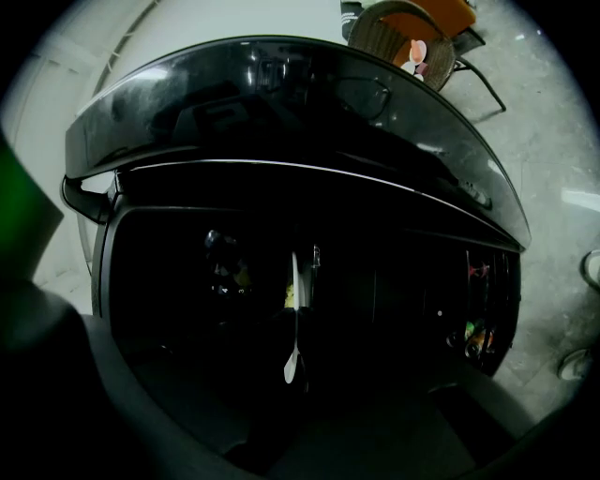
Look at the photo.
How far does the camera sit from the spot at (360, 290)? 318 millimeters
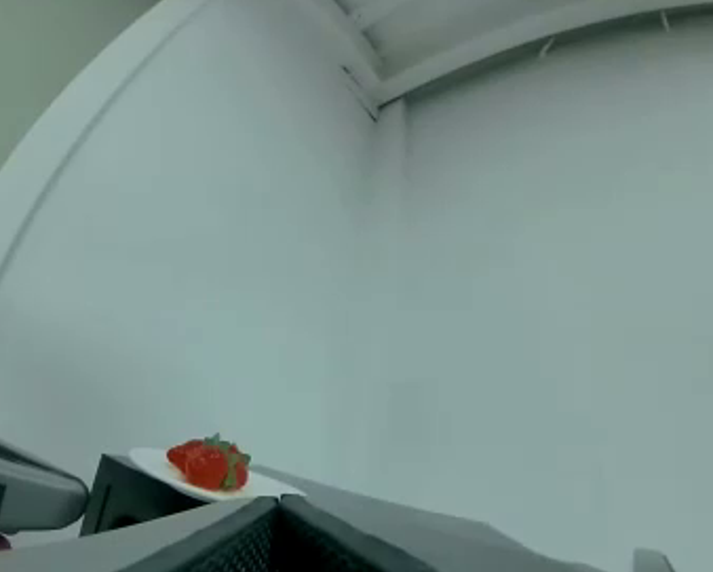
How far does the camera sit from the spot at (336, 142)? 1281 millimeters
